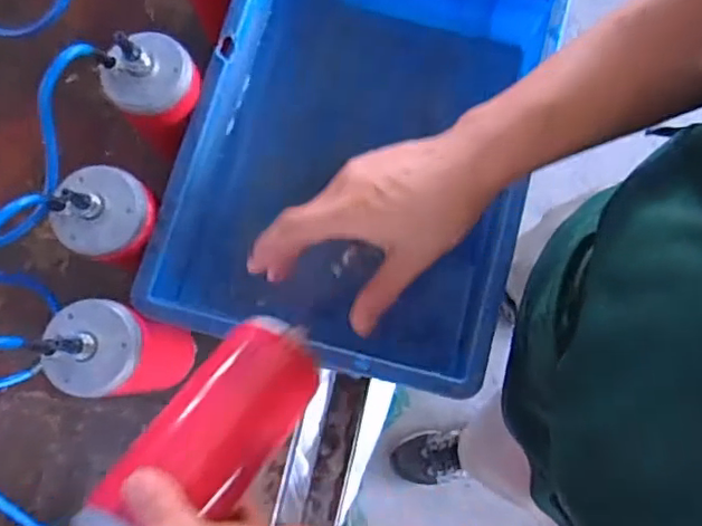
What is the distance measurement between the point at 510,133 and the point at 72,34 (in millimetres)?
549

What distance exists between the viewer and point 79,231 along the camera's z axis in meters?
0.518

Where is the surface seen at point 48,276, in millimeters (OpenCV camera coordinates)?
(-320, 13, 693)

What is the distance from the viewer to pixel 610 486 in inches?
13.24

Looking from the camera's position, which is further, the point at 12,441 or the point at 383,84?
the point at 383,84

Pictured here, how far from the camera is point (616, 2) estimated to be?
1.559 metres

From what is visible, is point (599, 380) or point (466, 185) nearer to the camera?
point (599, 380)

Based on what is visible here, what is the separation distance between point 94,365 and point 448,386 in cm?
27.7

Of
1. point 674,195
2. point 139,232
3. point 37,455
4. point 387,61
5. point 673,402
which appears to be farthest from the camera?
point 387,61

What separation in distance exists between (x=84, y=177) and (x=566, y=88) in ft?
1.253

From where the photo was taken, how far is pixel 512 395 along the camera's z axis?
58.2 centimetres

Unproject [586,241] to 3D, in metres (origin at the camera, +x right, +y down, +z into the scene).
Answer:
(0.190, -0.017, 0.507)

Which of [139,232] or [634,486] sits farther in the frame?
[139,232]

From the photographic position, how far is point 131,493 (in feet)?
1.172

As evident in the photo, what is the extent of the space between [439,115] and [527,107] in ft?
1.232

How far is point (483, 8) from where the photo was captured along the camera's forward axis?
64.1cm

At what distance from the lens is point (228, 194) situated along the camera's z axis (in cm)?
71.6

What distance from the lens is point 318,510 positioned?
25.18 inches

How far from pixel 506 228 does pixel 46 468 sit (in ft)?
1.664

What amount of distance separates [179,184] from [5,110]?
11.50 inches

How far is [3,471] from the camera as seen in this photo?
2.145 feet

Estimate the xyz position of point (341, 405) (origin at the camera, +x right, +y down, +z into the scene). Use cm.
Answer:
(-0.9, 14.3, 64.7)

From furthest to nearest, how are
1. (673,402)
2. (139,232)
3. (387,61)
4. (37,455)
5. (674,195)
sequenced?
(387,61) → (37,455) → (139,232) → (674,195) → (673,402)
